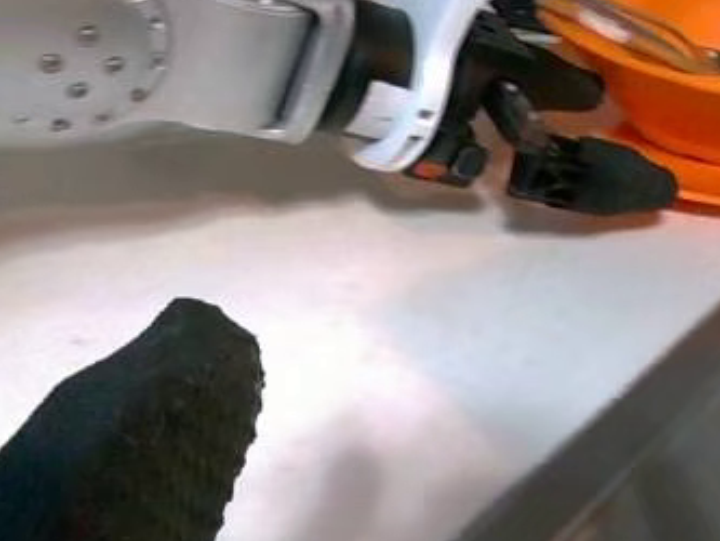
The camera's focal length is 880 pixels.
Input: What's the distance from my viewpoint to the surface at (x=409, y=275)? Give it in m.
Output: Maybe 0.324 m.
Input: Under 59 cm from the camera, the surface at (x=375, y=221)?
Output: yes
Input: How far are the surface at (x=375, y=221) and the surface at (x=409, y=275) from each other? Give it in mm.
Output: Close to 40 mm.
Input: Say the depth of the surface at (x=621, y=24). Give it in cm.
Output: About 38.0 cm from the camera.
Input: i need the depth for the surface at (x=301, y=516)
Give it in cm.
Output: About 23.4 cm.
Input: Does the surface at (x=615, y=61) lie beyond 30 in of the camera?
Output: no
